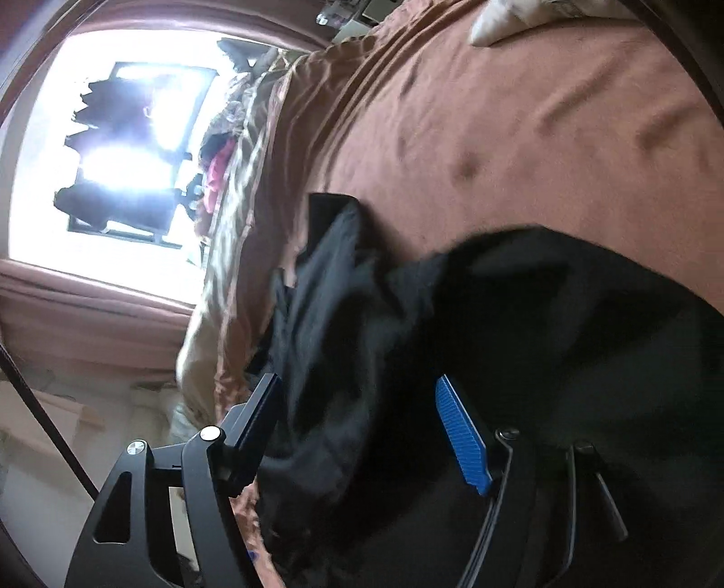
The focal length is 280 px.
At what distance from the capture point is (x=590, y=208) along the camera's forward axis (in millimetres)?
69

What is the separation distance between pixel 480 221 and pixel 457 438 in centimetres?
9.5

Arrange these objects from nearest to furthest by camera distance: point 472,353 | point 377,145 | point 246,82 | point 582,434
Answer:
point 582,434 < point 472,353 < point 377,145 < point 246,82

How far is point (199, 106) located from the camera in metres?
1.250

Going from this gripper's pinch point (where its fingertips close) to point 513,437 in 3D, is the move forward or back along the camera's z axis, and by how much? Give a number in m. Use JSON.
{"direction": "back", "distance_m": 0.061}

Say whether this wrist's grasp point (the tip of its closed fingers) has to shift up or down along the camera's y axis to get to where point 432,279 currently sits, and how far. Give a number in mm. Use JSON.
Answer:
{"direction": "up", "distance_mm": 47}

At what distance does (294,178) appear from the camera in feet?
1.564

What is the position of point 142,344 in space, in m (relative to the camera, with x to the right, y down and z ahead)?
(-1.289, 0.240, 1.342)

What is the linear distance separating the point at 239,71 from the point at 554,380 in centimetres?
191.6

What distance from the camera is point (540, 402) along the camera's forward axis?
0.280 feet

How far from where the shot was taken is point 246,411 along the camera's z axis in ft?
0.285

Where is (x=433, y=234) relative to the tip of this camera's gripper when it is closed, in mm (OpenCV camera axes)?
(42, -76, 26)

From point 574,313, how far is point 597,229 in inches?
1.18

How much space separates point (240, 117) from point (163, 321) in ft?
3.858

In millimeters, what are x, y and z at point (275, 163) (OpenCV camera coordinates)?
(-161, -275, 491)

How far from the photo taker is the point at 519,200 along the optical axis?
0.327ft

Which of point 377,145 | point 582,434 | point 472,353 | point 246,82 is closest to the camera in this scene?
point 582,434

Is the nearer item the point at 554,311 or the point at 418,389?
the point at 554,311

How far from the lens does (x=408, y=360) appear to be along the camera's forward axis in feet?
0.407

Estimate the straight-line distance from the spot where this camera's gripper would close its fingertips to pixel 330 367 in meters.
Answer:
0.037

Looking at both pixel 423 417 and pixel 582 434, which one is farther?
pixel 423 417

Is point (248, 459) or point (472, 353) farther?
point (472, 353)

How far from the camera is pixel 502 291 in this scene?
0.104 metres

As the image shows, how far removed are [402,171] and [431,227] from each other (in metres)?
0.067

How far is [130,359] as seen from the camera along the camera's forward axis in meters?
1.334

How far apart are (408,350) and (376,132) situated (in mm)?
226

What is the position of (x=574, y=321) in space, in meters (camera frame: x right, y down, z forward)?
(0.075, 0.006, 0.078)
